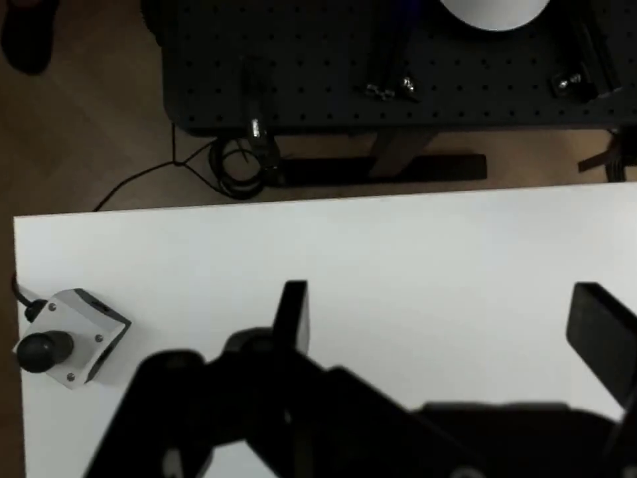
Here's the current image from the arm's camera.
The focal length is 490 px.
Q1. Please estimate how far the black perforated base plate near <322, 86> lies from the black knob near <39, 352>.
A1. about 39.0 cm

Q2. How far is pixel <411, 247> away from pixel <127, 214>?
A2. about 33.5 cm

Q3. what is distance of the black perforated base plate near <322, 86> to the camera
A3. about 54.7 cm

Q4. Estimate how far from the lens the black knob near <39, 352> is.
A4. about 47.4 cm

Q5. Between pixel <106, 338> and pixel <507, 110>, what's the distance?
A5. about 50.8 cm

